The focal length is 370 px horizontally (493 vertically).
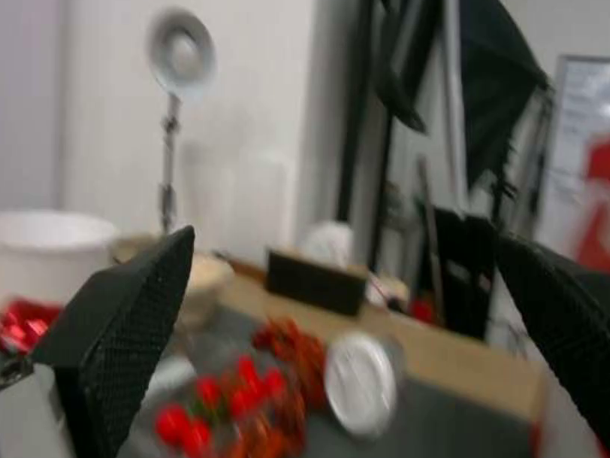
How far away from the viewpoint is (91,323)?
7.6 centimetres

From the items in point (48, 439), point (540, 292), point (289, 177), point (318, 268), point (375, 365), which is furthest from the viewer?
point (289, 177)

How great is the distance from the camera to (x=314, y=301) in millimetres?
628

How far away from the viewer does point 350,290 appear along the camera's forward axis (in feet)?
1.97

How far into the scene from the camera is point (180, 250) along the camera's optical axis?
110 millimetres

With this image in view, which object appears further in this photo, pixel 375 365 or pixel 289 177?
pixel 289 177

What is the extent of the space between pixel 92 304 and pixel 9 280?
0.54 metres

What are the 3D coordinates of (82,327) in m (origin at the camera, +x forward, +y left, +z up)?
(0.075, 0.046, -0.015)

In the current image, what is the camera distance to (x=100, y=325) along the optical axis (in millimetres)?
75

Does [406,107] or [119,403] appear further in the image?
[406,107]

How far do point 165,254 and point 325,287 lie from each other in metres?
0.53

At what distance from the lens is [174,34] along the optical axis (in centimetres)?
58.1

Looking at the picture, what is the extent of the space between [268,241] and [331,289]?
0.22 m

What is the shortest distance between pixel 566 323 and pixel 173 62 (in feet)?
2.03

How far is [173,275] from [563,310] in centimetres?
10.2

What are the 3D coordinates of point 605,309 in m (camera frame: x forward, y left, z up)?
(0.077, -0.065, -0.013)

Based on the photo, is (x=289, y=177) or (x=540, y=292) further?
(x=289, y=177)

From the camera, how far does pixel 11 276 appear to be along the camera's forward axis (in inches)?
19.13

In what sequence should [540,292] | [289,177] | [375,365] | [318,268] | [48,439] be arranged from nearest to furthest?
[48,439] → [540,292] → [375,365] → [318,268] → [289,177]

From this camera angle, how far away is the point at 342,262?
2.075 ft

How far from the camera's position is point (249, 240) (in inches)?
31.69

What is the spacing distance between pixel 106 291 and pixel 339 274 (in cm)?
53.2

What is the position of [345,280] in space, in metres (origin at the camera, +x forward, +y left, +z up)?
(0.602, -0.067, -0.065)
